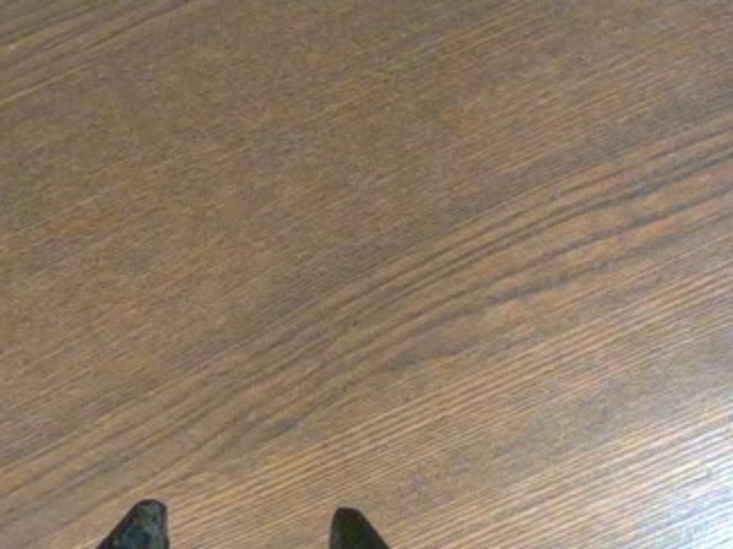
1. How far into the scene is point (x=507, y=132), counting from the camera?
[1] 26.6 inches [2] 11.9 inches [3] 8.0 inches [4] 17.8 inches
2
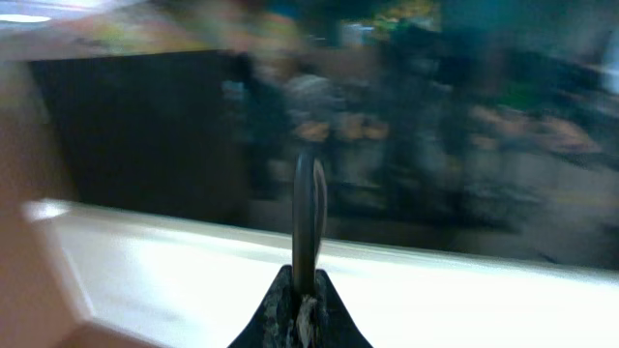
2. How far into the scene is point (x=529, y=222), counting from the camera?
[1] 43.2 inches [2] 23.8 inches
2
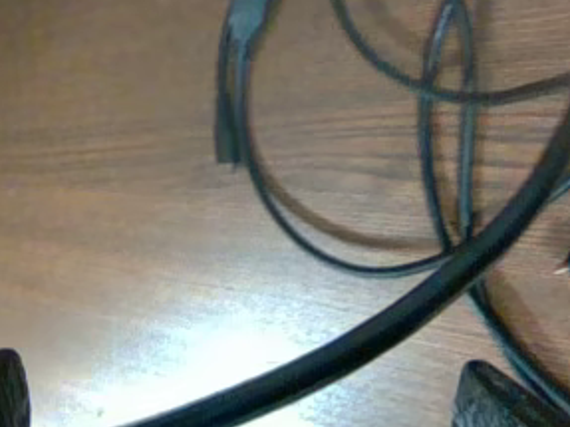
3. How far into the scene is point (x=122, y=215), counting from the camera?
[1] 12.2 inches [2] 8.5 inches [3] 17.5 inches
3
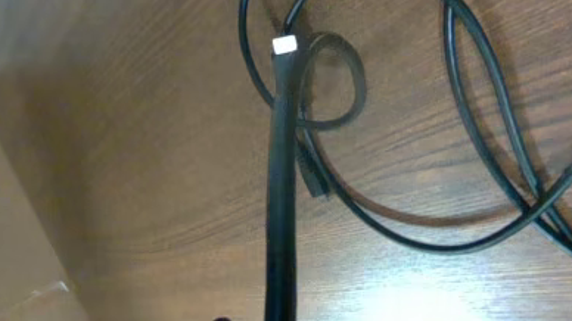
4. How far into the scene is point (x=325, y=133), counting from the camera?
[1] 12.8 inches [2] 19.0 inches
1
